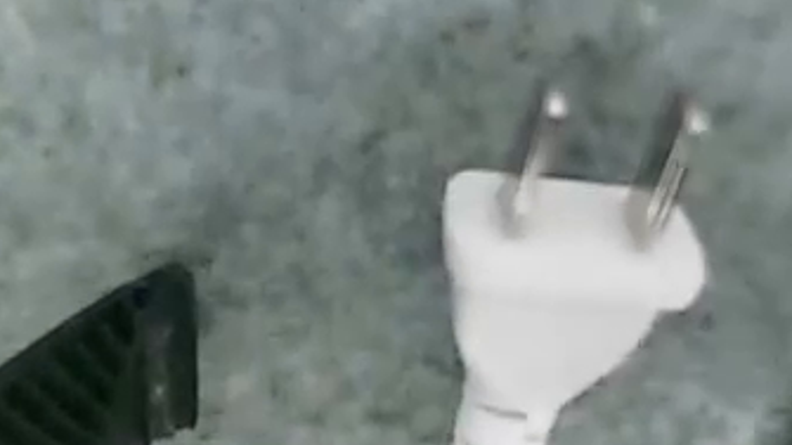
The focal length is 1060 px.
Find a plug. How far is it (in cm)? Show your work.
Position in the image: (563, 271)
Opposite edges: (451, 290), (697, 293)
Size in the image = sqrt((697 - 451)^2 + (293 - 290)^2) = 246 px
Actual size ≈ 2.5 cm
Depth = focal length * actual size / size in the image = 1060 * 2.5 / 246 = 10.8 cm
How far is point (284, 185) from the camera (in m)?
0.119
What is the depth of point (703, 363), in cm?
12.7
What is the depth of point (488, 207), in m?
0.113
